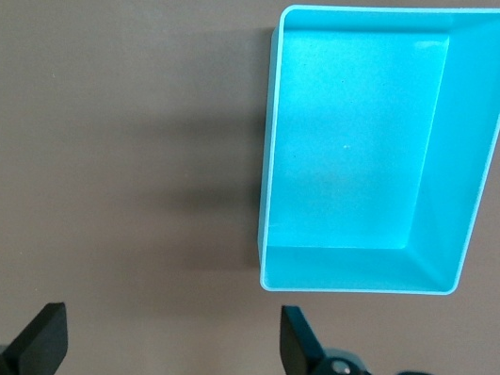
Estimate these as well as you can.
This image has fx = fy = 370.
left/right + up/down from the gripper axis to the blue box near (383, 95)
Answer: 25.2 cm right; 13.6 cm up
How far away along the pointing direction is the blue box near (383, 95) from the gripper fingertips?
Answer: 32.4 cm
